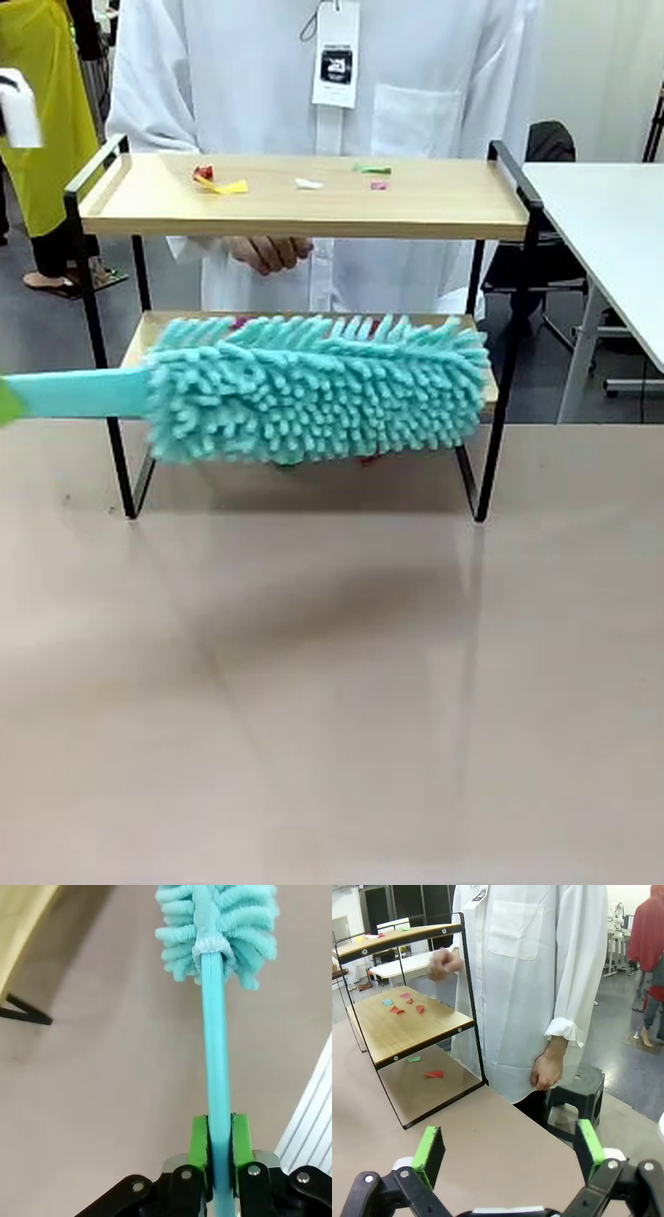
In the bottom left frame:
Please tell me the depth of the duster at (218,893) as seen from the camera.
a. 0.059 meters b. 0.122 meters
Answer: b. 0.122 meters
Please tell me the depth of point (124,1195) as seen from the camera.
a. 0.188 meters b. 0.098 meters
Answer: b. 0.098 meters
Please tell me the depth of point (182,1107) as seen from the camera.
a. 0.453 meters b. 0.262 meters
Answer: a. 0.453 meters
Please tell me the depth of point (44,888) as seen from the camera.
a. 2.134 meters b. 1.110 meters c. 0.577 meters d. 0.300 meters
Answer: d. 0.300 meters
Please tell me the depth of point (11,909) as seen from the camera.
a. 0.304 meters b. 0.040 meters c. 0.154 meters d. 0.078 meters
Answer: a. 0.304 meters
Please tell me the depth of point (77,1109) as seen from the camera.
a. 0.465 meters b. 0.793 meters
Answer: a. 0.465 meters
